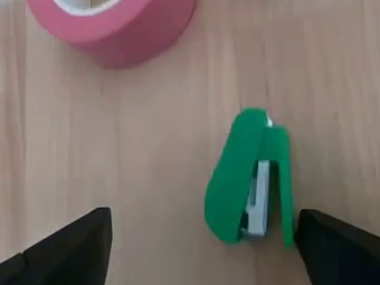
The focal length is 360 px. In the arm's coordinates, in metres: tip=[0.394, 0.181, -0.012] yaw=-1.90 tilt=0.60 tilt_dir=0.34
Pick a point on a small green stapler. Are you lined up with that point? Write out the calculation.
Small green stapler: at (250, 181)
Spot straight below the gripper: (211, 223)
Gap right in the image ≈ 0.014 m
Gap up in the image ≈ 0.012 m
Image right, in the arm's axes = (cos(yaw), sin(yaw)) = (cos(-1.90), sin(-1.90)) = (-0.323, -0.946)
Image up, in the arm's axes = (-sin(yaw), cos(yaw)) = (0.946, -0.323)
Move = gap right × image right + gap up × image up = 0.014 × (-0.323, -0.946) + 0.012 × (0.946, -0.323) = (0.007, -0.017) m
New position = tip + move = (0.394, 0.181) + (0.007, -0.017) = (0.401, 0.164) m
Length of the move = √(0.007² + (-0.017)²) = 0.018 m
Lined up (within 0.02 m)? 0.018 < 0.02, so yes
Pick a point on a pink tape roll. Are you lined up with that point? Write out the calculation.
Pink tape roll: at (113, 3)
Spot straight below the gripper: (211, 223)
Gap right in the image ≈ -0.023 m
Gap up in the image ≈ 0.064 m
Image right, in the arm's axes = (cos(yaw), sin(yaw)) = (cos(-1.90), sin(-1.90)) = (-0.323, -0.946)
Image up, in the arm's axes = (-sin(yaw), cos(yaw)) = (0.946, -0.323)
Move = gap right × image right + gap up × image up = -0.023 × (-0.323, -0.946) + 0.064 × (0.946, -0.323) = (0.068, 0.001) m
New position = tip + move = (0.394, 0.181) + (0.068, 0.001) = (0.462, 0.182) m
Length of the move = √(0.068² + 0.001²) = 0.068 m
Lined up (within 0.02 m)? 0.068 ≥ 0.02, so no
